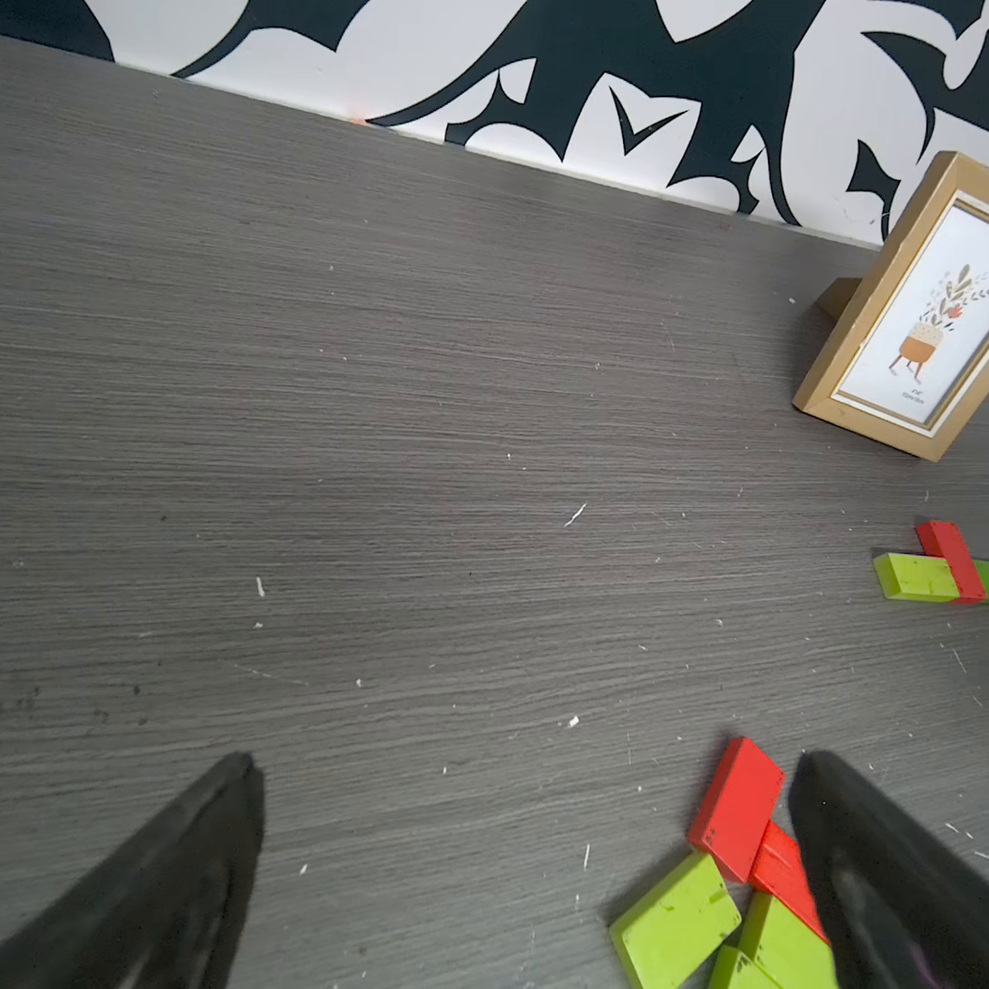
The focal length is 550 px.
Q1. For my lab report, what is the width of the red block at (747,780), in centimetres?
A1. roughly 3.5 cm

